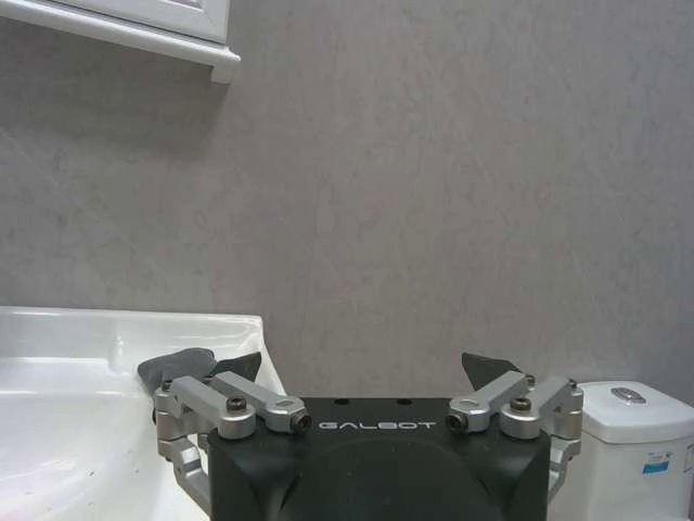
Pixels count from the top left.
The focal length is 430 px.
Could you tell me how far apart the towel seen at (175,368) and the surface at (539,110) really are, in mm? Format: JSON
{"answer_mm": 818}
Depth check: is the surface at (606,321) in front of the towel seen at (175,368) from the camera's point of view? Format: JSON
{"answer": false}
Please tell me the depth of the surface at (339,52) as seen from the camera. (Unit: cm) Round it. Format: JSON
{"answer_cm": 69}
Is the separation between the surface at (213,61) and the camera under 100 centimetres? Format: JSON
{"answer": true}
